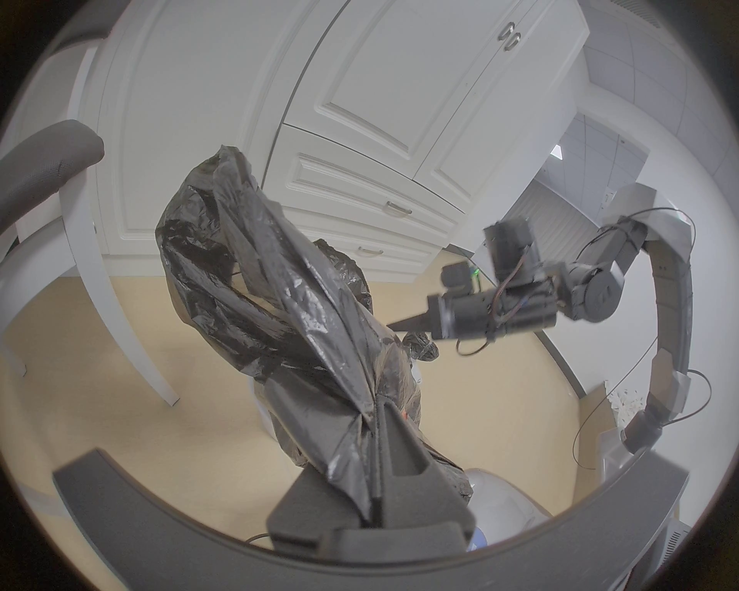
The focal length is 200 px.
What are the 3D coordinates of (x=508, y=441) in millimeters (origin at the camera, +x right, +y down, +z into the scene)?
(538, 560, 560)

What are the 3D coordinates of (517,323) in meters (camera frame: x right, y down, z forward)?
(0.160, 0.029, 0.184)

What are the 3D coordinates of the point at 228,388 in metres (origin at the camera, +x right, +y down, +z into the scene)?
(-0.296, 0.194, 0.343)

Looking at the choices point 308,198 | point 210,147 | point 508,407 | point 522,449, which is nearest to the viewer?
point 210,147

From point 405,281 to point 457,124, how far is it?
728mm

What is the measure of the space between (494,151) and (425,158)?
0.338 metres

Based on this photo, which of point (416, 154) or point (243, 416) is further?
point (416, 154)

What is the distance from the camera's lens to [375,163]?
0.459m

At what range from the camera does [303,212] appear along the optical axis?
49.0 cm

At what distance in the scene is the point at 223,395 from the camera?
32.6cm

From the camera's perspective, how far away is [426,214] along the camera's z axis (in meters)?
0.676

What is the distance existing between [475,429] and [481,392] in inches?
7.37

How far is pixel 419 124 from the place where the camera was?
41.9 centimetres

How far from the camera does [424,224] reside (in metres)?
0.715

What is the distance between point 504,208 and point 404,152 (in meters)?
2.160

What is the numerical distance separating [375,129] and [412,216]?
1.039ft

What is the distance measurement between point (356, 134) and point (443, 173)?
342 mm

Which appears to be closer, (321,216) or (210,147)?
(210,147)

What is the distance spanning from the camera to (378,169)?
1.555 ft

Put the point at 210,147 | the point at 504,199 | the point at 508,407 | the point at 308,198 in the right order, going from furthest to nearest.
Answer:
the point at 504,199 > the point at 508,407 > the point at 308,198 > the point at 210,147

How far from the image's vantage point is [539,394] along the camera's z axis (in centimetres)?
91.2

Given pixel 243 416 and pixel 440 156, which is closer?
pixel 243 416

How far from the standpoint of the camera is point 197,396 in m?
0.295
